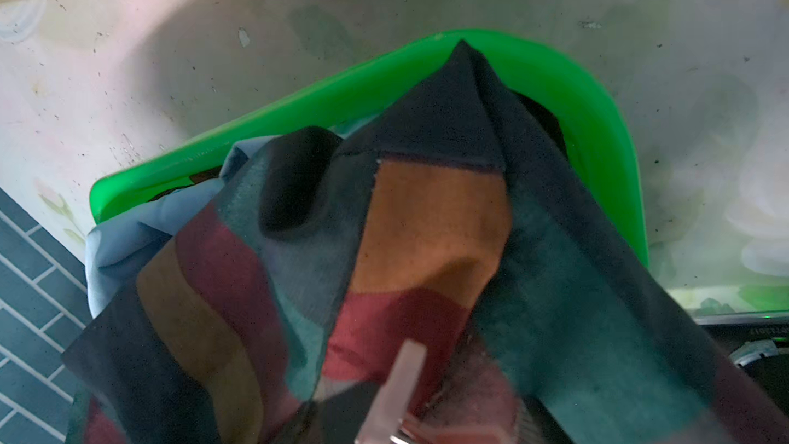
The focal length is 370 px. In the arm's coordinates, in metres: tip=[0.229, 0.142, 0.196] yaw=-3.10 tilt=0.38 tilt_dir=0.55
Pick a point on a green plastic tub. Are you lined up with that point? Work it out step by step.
Green plastic tub: pixel (535, 70)
Going straight down, the gripper lands at: (509, 112)
Gap right in the picture ≈ 0.011 m
Gap up in the picture ≈ 0.055 m
Picture right, in the arm's axes = (cos(yaw), sin(yaw)) = (cos(-3.10), sin(-3.10)) = (-0.999, -0.042)
Picture up, in the arm's axes = (-sin(yaw), cos(yaw)) = (0.042, -0.999)
Move = gap right × picture right + gap up × picture up = 0.011 × (-0.999, -0.042) + 0.055 × (0.042, -0.999) = (-0.009, -0.055) m
Target = tip + move = (0.229, 0.142) + (-0.009, -0.055) = (0.220, 0.087) m
Distance to move = √((-0.009)² + (-0.055)²) = 0.056 m
Lined up (within 0.02 m)? 0.056 ≥ 0.02, so no
